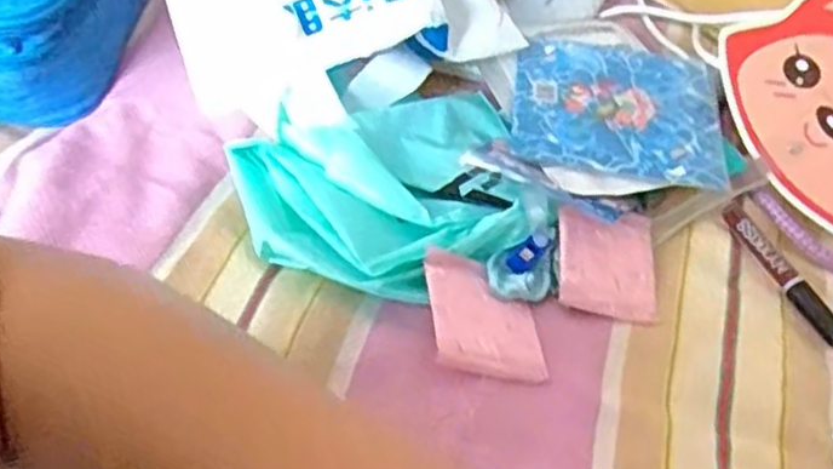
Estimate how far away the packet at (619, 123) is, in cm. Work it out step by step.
Endpoints: (511, 107), (721, 127)
Real span: about 12.9 cm
Span in pixels = sqrt((721 - 511)^2 + (127 - 107)^2) = 211 px
Focal length: about 840 px
Distance from the camera = focal length * real span / span in pixels = 840 * 12.9 / 211 = 51.4 cm
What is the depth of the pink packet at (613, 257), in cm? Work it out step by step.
Endpoints: (628, 213), (628, 323)
Real span: about 6.0 cm
Span in pixels = 323 - 213 = 110 px
Distance from the camera = focal length * real span / span in pixels = 840 * 6.0 / 110 = 45.8 cm
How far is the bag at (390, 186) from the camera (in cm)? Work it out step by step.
Endpoints: (253, 250), (546, 196)
Real span: about 16.1 cm
Span in pixels = sqrt((546 - 253)^2 + (250 - 196)^2) = 298 px
Distance from the camera = focal length * real span / span in pixels = 840 * 16.1 / 298 = 45.4 cm
